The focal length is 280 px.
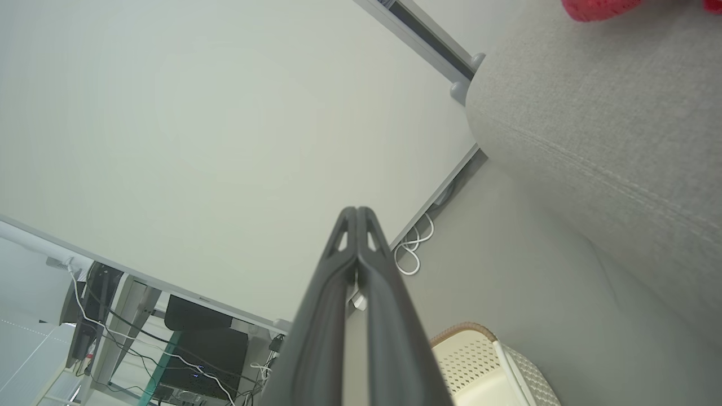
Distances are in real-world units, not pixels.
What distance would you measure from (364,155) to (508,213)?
0.389 metres

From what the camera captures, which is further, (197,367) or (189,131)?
(197,367)

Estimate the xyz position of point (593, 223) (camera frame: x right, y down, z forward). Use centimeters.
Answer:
(19.9, 1.9, 22.8)

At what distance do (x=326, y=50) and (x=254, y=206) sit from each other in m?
0.449

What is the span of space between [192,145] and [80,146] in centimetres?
27.3

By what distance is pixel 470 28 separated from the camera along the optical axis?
0.632 meters

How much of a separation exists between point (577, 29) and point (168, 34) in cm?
72.0

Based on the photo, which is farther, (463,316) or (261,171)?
(261,171)

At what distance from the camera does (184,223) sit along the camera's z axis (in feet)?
2.567

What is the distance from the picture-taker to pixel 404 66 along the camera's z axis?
65.5 cm

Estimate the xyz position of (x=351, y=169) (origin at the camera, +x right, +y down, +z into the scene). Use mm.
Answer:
(-20, -87, 762)

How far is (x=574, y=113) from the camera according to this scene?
0.222 m

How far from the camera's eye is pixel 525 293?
0.540 meters

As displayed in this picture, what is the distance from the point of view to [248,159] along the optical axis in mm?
718

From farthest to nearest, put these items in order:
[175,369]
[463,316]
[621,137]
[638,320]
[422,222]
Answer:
[175,369], [422,222], [463,316], [638,320], [621,137]

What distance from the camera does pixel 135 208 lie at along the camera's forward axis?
2.442 feet

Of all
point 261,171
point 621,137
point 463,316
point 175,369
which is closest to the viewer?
point 621,137

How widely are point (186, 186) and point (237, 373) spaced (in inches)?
66.09

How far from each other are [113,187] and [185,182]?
190 millimetres

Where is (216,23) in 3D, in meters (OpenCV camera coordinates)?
(-0.302, -0.379, 0.574)

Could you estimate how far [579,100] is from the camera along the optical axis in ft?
0.720

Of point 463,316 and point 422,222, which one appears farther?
point 422,222

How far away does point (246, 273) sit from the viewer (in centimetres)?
88.8
